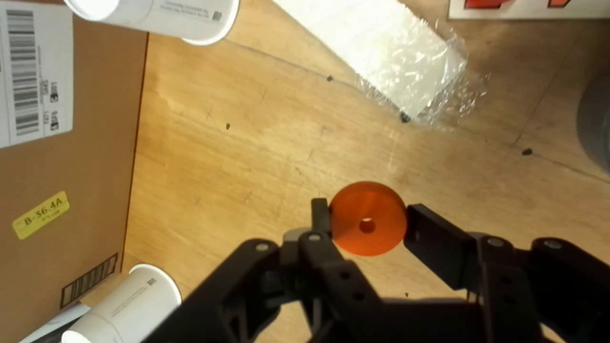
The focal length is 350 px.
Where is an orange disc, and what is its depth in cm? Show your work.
Location: (367, 205)
Edge pixels: (365, 181), (371, 255)
Size in the image = √((371 - 365)² + (255 - 181)²) = 74 px
Physical size ≈ 3.4 cm
Distance from the camera = focal length × physical size / size in the image = 350 × 3.4 / 74 = 16.1 cm
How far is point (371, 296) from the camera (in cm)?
8.9
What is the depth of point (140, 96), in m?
0.37
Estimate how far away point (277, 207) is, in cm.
35.2
